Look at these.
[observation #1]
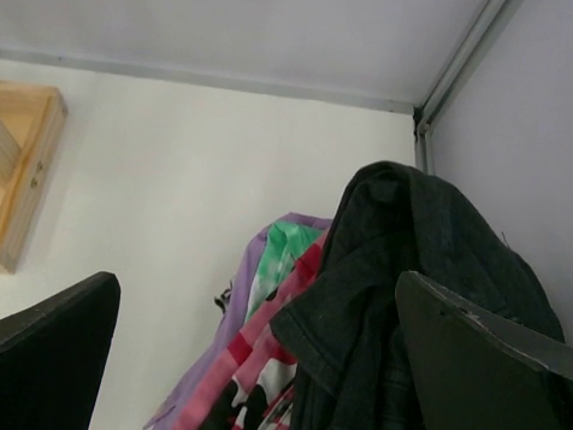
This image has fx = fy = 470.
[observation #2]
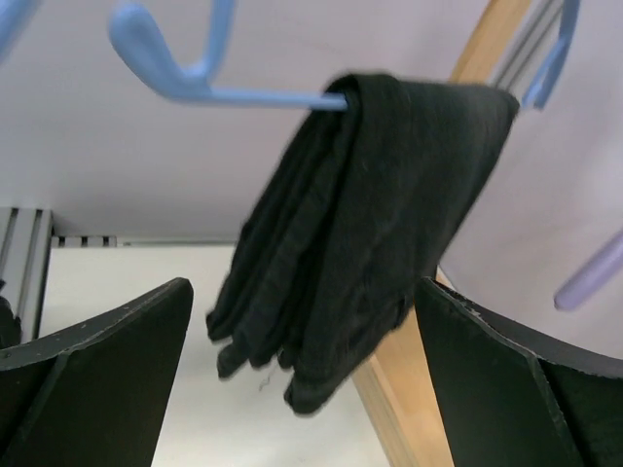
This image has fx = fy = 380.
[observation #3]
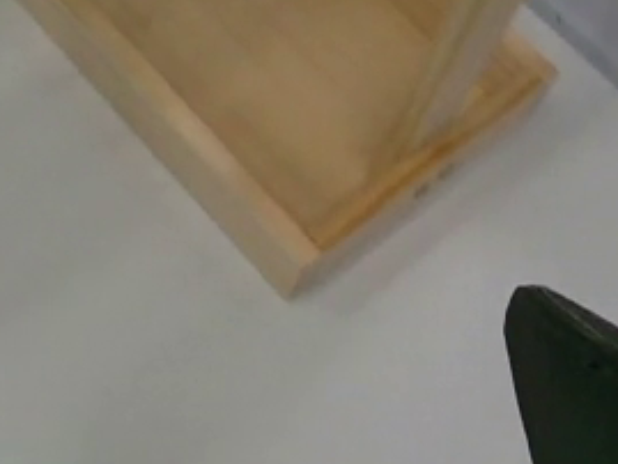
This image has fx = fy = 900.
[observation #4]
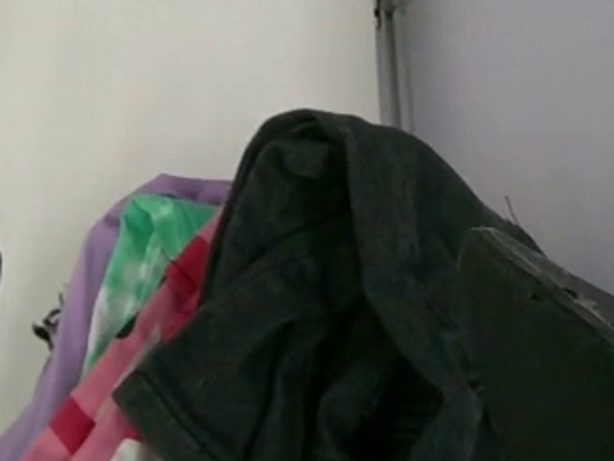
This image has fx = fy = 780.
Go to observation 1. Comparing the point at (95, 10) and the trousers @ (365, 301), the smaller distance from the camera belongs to the trousers @ (365, 301).
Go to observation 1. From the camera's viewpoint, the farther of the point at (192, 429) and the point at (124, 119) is the point at (124, 119).
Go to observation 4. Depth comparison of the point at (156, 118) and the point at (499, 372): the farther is the point at (156, 118).
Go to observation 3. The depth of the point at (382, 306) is 56.1cm.
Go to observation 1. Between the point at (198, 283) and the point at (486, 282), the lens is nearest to the point at (486, 282).
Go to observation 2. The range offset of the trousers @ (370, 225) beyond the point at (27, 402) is 13.4cm.
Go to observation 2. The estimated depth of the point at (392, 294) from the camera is 27.2cm.
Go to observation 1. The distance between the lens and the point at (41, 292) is 53.0cm.
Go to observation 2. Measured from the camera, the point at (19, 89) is 47.4cm away.
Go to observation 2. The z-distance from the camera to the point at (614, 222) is 55.7cm.
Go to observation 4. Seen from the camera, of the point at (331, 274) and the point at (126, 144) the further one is the point at (126, 144).
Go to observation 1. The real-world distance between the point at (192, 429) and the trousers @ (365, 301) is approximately 14.6cm.
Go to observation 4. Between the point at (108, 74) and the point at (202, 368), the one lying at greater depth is the point at (108, 74).
